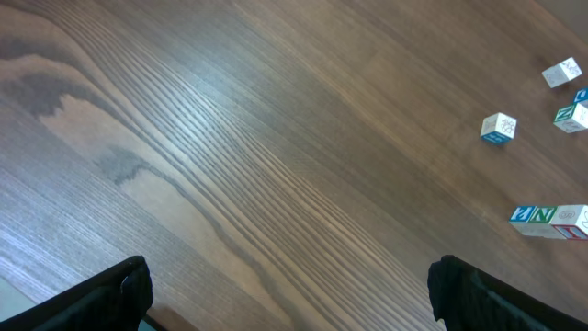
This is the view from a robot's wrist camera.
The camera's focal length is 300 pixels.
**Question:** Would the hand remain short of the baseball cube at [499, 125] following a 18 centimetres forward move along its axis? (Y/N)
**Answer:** Y.

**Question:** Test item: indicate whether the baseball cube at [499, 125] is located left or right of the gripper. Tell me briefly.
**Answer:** right

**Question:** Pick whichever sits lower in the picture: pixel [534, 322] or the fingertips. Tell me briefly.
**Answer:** In the picture, pixel [534, 322] appears lower than the fingertips.

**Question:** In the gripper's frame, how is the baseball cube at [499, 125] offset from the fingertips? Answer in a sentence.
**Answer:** It's 28.7 centimetres right, 5.9 centimetres down and 32.9 centimetres forward.

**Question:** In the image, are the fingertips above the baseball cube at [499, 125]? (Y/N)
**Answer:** N.

